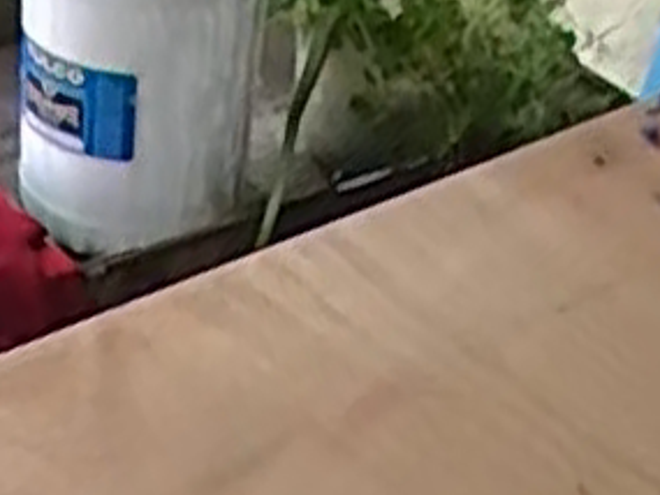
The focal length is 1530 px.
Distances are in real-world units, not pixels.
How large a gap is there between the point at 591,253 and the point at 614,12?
84.3 cm

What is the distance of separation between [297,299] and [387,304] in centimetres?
5.2

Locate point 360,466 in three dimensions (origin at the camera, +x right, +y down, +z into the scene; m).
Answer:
(0.014, 0.104, 0.724)

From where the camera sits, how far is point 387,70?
1.025m

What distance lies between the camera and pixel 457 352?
81.1 centimetres

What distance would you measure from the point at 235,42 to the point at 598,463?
348mm

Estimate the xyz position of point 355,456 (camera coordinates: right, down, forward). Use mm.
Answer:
(12, 100, 729)

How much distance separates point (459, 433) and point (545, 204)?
9.13 inches

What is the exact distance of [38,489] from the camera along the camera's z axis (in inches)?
26.95

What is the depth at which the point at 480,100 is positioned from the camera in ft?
3.385

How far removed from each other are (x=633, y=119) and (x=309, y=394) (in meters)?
0.373

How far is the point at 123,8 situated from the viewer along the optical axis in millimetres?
906

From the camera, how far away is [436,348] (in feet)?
2.662

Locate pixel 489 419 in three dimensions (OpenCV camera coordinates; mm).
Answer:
(80, 87, 769)

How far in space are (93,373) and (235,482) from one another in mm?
100

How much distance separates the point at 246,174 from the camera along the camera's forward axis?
3.465 feet

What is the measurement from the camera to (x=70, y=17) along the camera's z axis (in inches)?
35.80

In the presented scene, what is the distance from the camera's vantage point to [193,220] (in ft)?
3.236
